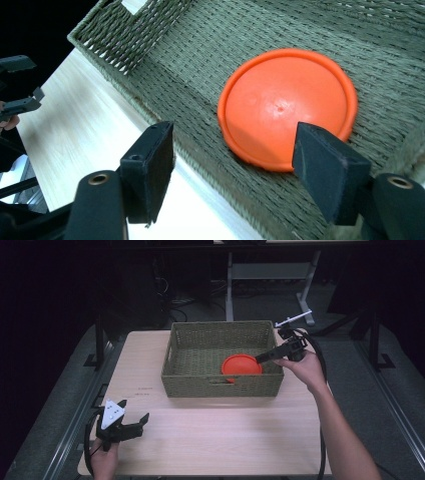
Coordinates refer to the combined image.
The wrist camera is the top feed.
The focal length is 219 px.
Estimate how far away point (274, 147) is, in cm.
23.6
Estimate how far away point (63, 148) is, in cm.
41.2
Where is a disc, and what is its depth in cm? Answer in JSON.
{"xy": [281, 100], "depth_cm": 25.2}
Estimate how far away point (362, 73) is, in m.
0.24
